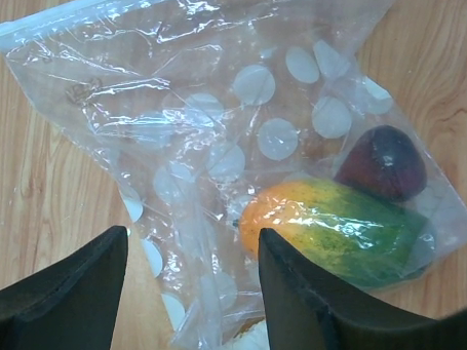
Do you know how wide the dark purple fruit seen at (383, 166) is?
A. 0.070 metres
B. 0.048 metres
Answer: B.
